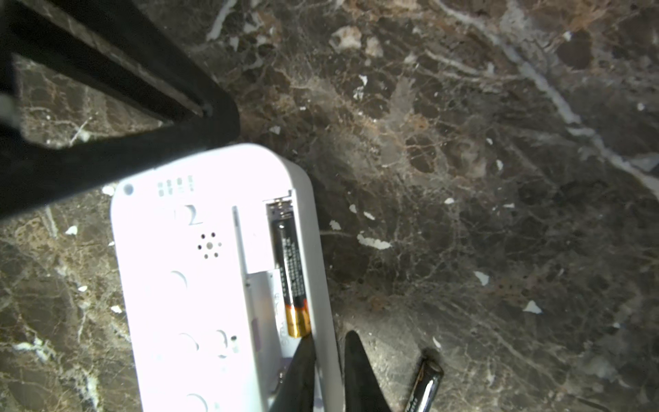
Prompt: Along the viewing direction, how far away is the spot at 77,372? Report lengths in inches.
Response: 5.9 in.

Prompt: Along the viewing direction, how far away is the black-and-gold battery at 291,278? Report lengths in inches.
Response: 3.4 in.

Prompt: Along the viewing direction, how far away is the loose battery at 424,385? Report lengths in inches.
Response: 4.6 in.

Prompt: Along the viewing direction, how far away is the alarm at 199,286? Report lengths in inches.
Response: 3.4 in.

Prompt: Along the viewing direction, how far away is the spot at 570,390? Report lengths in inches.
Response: 4.6 in.

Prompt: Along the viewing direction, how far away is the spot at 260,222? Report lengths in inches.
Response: 3.3 in.

